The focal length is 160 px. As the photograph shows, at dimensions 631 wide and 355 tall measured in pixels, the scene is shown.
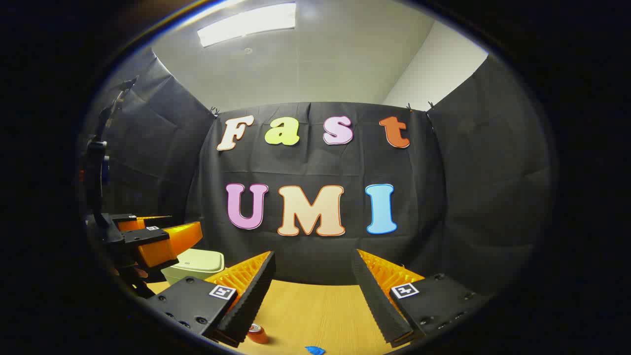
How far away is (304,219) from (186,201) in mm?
843

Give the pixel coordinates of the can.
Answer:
[256, 334]

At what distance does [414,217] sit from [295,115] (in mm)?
1072

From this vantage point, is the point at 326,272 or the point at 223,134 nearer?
the point at 326,272

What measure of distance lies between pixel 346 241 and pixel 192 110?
150.6 centimetres

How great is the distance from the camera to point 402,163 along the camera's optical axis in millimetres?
849

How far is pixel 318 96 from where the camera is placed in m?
2.27

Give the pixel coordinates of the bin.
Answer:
[196, 264]

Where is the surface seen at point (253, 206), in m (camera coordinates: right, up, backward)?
(-0.321, -0.086, -0.863)

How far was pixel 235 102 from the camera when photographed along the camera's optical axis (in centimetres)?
205.5

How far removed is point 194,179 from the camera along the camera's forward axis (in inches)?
36.67

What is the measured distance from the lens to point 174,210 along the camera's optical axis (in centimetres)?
76.8

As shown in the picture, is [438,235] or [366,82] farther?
[366,82]

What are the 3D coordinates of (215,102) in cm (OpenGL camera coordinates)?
(-155.5, 166.2, -190.8)

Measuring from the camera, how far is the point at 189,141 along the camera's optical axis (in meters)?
0.86

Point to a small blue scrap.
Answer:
[314, 350]

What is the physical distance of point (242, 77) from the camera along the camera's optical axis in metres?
1.55

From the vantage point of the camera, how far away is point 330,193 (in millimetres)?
842

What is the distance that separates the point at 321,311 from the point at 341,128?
3.746 ft
